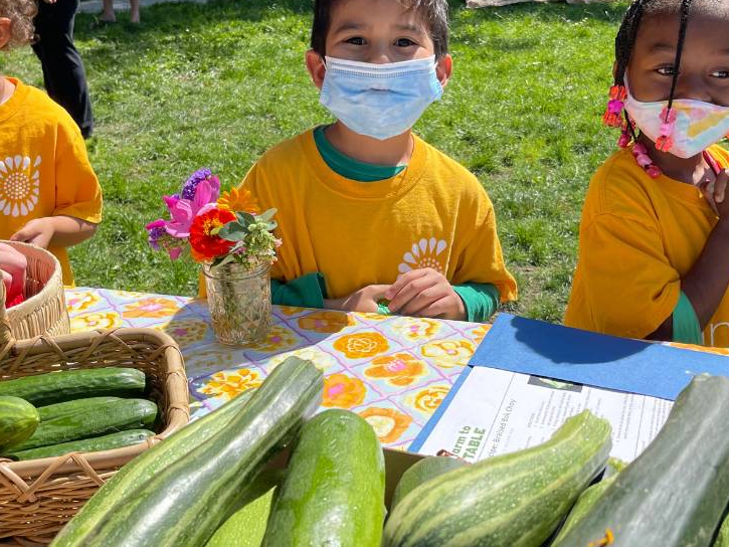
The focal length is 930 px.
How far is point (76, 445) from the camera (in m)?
0.589
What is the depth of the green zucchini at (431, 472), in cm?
47.8
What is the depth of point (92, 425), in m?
0.613
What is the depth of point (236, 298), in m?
0.773
